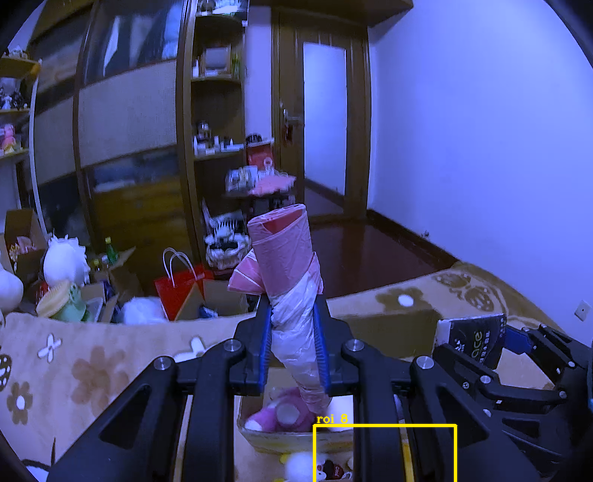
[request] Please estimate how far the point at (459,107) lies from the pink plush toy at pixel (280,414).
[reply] 1679 millimeters
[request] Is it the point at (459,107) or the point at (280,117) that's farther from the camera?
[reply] the point at (280,117)
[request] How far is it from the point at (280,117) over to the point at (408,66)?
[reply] 1147 millimeters
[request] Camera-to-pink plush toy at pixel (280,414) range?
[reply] 159 millimeters
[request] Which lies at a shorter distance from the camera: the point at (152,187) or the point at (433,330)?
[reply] the point at (433,330)
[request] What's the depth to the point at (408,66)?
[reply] 1267 millimeters
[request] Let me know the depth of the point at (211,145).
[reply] 1210 millimeters
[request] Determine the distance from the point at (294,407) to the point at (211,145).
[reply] 1357 millimeters
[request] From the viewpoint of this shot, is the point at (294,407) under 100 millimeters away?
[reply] no
